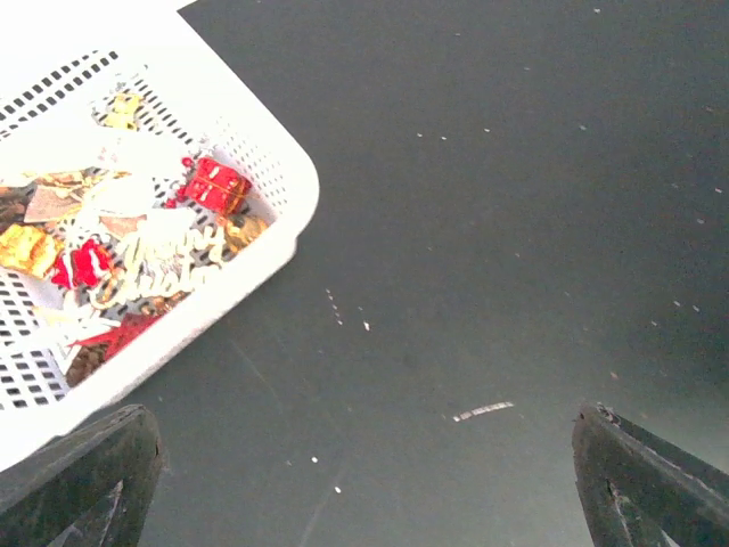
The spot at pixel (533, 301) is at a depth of 32 centimeters.
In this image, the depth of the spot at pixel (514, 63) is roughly 38 centimeters.
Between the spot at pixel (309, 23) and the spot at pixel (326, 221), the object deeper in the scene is the spot at pixel (309, 23).
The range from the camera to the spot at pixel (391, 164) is 37 centimeters.
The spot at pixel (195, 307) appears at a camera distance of 25 centimeters.
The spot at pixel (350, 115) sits 39 centimeters from the camera.
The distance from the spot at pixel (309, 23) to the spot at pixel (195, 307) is 32 centimeters.
